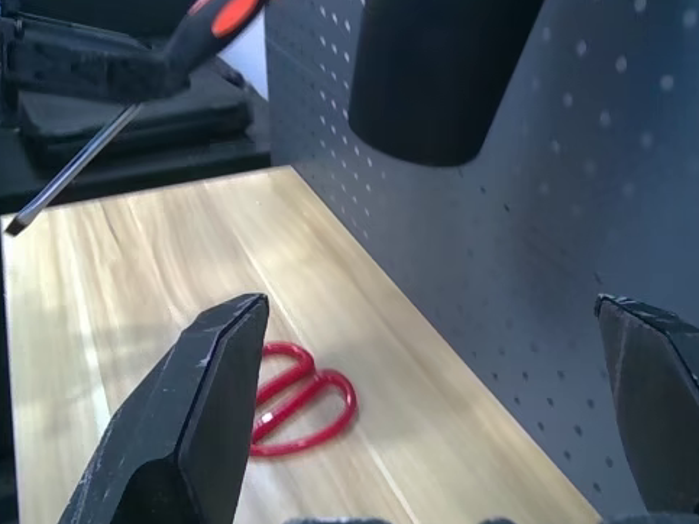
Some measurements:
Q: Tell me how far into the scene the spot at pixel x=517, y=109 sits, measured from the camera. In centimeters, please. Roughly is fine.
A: 31 centimeters
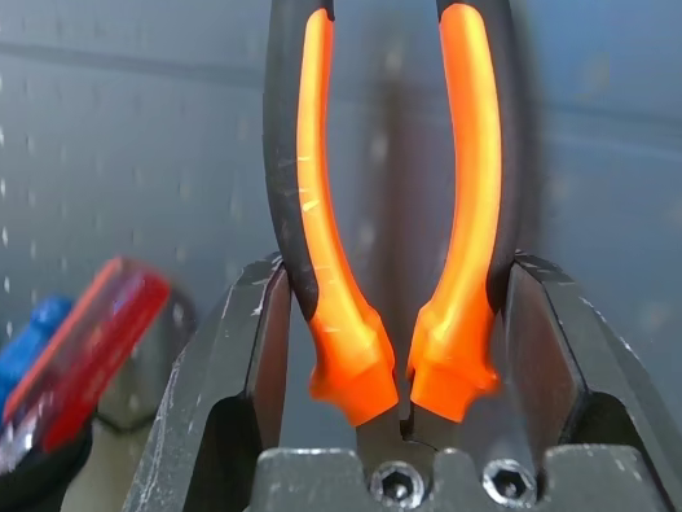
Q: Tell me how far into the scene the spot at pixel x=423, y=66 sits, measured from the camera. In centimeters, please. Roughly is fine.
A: 13 centimeters
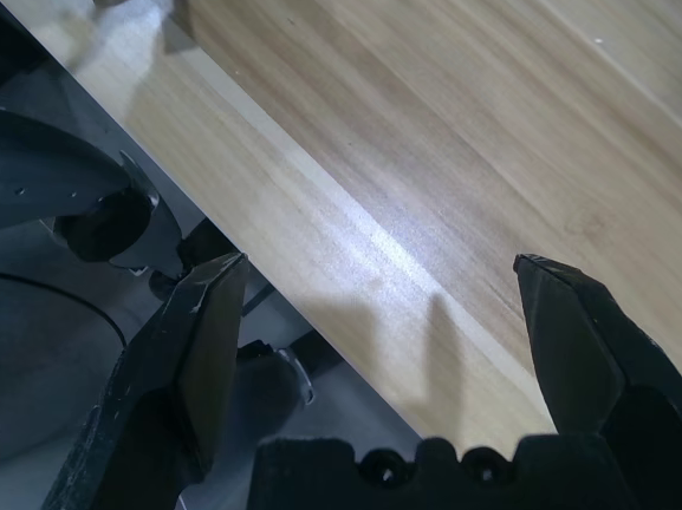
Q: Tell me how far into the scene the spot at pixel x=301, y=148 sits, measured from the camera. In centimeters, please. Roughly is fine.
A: 22 centimeters
